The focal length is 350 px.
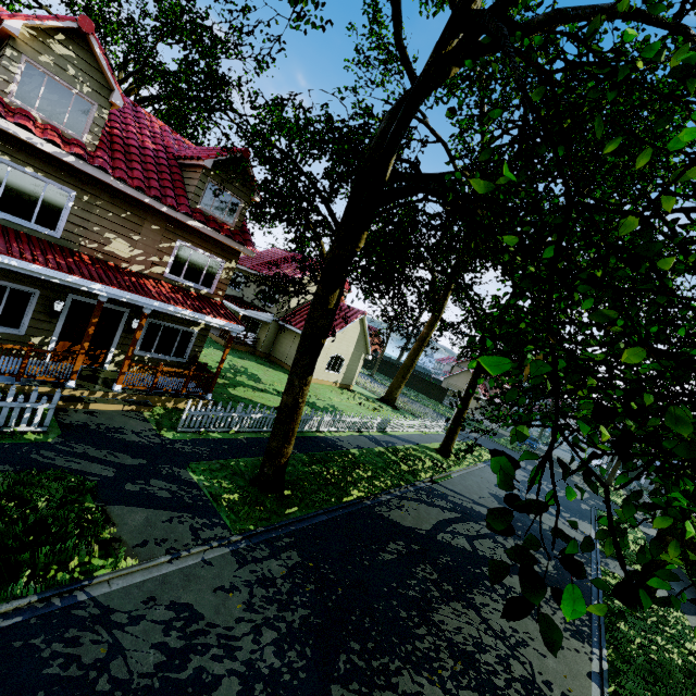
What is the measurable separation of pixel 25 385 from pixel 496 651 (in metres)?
12.8

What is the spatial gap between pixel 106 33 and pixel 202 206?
2703 cm

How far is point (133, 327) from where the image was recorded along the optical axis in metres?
12.0

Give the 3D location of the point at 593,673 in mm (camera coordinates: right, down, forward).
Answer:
(5748, 7634, 8156)

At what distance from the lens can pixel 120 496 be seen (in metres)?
7.27

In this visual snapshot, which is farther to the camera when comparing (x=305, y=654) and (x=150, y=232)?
(x=150, y=232)

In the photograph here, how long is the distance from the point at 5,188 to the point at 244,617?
11476 millimetres

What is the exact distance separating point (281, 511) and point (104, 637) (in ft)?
15.4

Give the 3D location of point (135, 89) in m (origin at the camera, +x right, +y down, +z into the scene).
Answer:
(-19.37, -23.53, 31.70)

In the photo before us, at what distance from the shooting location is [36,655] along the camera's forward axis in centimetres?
428

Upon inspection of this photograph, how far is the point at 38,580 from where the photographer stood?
5027 mm

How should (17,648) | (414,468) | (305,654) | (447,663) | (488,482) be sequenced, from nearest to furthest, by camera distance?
(17,648) → (305,654) → (447,663) → (414,468) → (488,482)

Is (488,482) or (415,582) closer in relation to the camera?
(415,582)

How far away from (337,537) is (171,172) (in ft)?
43.5

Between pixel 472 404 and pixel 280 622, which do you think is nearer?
pixel 280 622

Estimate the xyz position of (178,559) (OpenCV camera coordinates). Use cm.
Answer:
(-316, 395, 650)

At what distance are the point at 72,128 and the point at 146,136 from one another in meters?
3.37

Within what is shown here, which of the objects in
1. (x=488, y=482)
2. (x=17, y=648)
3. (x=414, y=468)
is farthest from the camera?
(x=488, y=482)

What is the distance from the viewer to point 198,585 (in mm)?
6121

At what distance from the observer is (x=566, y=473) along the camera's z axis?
266cm

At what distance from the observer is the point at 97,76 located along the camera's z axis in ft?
30.7

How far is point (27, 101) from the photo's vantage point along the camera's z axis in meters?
8.62

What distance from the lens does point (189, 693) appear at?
454cm
